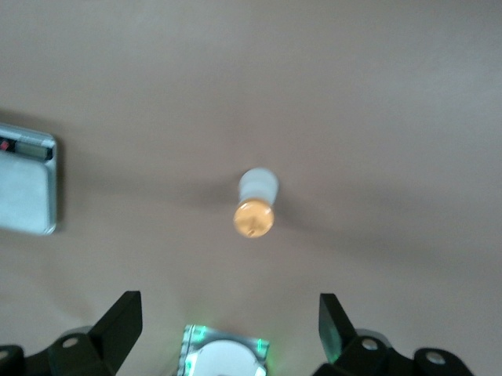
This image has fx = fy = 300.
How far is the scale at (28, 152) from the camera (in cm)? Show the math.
Physical span ≈ 19.9 cm
Edge pixels: (28, 129), (28, 232)
Span in the image = 232 − 129 = 103 px
Distance = focal length × physical span ÷ span in the image = 300 × 19.9 ÷ 103 = 58.0 cm
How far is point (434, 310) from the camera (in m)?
0.630
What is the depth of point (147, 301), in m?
0.669
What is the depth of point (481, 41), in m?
0.471
